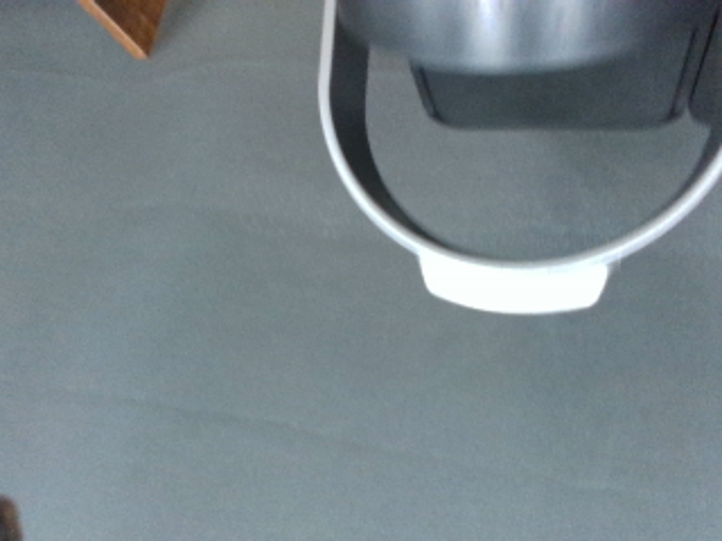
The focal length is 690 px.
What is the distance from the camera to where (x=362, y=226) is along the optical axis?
46.5 centimetres

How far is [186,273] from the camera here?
1.575 ft

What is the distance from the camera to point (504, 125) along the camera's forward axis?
13.36 inches

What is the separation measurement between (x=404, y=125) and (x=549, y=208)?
4.89 inches

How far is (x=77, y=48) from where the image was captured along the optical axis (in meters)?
0.606

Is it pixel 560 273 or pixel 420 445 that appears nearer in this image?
pixel 560 273

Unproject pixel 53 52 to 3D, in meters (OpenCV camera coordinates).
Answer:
(-0.281, -0.190, 0.611)

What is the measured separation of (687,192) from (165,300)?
1.230 ft

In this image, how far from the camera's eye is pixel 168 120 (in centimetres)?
54.5

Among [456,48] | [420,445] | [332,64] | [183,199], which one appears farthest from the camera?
[183,199]

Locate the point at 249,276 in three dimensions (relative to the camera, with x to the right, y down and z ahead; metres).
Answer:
(-0.084, 0.005, 0.467)

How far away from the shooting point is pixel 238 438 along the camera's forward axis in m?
0.430

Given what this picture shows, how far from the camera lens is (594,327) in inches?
15.54

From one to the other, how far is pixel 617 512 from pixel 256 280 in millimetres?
259

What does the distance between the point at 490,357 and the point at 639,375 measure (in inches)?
3.20

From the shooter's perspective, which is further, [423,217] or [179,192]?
[179,192]

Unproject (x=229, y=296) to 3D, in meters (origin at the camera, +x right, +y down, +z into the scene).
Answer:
(-0.097, 0.018, 0.465)

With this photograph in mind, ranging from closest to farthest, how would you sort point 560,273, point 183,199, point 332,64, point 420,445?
1. point 560,273
2. point 332,64
3. point 420,445
4. point 183,199

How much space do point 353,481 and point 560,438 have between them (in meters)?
0.121

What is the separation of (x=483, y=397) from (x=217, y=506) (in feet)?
0.568

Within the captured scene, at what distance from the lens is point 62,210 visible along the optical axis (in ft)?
1.776

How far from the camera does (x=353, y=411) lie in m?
0.420

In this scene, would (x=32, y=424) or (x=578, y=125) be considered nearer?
(x=578, y=125)
